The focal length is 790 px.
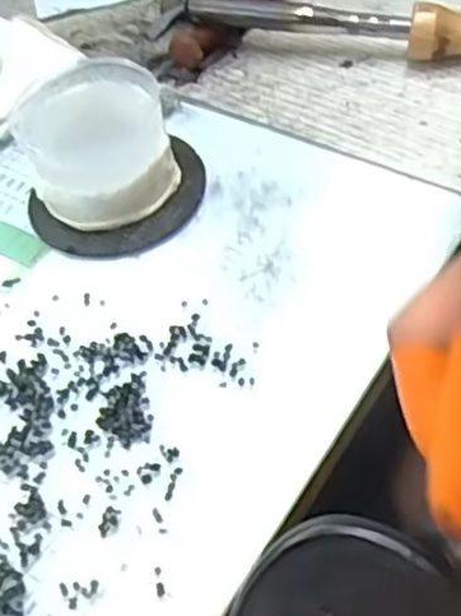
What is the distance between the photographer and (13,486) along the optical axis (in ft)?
0.968

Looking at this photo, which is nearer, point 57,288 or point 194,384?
point 194,384

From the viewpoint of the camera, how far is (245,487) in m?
0.282

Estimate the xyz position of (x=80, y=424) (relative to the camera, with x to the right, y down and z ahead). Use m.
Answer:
(-0.056, 0.043, 0.307)

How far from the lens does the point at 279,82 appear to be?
432mm

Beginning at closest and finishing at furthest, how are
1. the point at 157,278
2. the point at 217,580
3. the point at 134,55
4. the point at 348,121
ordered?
the point at 217,580 → the point at 157,278 → the point at 348,121 → the point at 134,55

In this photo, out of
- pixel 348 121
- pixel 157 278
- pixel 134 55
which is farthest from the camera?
pixel 134 55

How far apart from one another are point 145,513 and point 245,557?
3.9 cm

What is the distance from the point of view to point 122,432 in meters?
0.302

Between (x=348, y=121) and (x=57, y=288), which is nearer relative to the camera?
(x=57, y=288)

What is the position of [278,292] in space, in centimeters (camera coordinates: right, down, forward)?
(2.0, -0.7, 33.0)

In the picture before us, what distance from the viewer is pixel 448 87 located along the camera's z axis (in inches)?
16.24

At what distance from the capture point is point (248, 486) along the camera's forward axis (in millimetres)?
282

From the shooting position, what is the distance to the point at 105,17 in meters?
0.492

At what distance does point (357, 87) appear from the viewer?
16.56 inches

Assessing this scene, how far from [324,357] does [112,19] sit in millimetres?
288

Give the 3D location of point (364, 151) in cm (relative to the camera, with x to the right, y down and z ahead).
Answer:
(6.7, -7.8, 38.7)

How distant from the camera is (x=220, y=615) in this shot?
0.260 metres

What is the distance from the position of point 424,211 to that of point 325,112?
0.095 m

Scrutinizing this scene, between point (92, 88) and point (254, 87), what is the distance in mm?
103

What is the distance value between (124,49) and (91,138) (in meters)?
0.140

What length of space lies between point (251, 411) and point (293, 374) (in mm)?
22

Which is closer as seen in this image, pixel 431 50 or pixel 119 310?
pixel 119 310
